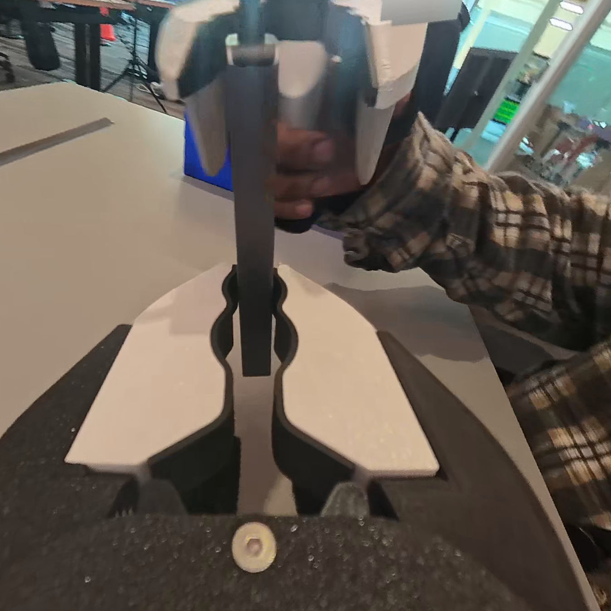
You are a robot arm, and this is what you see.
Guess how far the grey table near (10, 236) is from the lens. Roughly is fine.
From where the picture was taken, the grey table near (10, 236) is about 12 inches away.

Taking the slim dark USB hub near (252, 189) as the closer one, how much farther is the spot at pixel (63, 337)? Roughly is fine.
The depth offset of the spot at pixel (63, 337) relative to the slim dark USB hub near (252, 189) is 6 inches.

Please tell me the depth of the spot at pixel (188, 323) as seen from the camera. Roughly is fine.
The distance from the camera to the spot at pixel (188, 323) is 4 inches.

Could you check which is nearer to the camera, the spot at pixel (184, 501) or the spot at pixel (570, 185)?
Of the spot at pixel (184, 501) and the spot at pixel (570, 185), the lower depth value goes to the spot at pixel (184, 501).

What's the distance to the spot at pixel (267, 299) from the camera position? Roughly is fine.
The spot at pixel (267, 299) appears at a camera distance of 4 inches.

